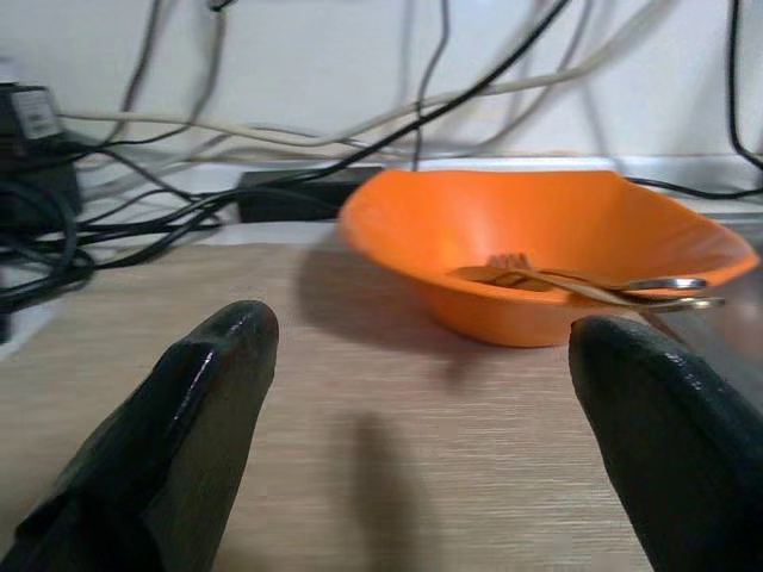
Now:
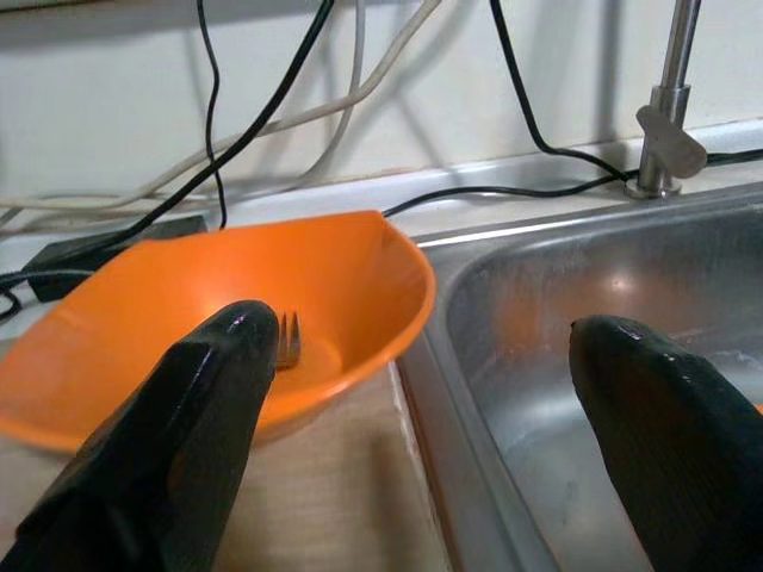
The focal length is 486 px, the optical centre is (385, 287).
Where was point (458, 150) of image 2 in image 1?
[626, 143]
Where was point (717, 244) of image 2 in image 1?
out of view
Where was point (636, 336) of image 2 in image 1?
on the gripper
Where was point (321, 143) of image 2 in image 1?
[503, 117]
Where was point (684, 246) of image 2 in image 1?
out of view
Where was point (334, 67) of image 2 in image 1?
[537, 46]
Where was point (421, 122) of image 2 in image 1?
[599, 111]
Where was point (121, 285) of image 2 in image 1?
[380, 201]
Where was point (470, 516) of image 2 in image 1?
out of view
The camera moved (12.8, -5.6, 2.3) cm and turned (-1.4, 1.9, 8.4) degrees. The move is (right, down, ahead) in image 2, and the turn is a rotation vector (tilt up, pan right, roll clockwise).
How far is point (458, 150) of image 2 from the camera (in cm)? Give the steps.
Match in image 1: (626, 143)
Lens distortion: small
Corrected for the turn = (626, 143) rotated by (1.4, -1.9, -8.4) degrees = (584, 100)
Parallax in x = 584 - 458 = 126 px
Pixels from centre = 584 - 385 = 199 px
Depth = (focal length * move right - pixels from centre * move ahead) / parallax = (486 * 12.8 - 199 * 2.3) / 126 = (6220.8 - 457.7) / 126 = 5763.1 / 126 = 45.7 cm
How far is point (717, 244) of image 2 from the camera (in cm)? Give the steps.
Match in image 1: out of view, so can't triangulate
Depth ~ 40.7 cm
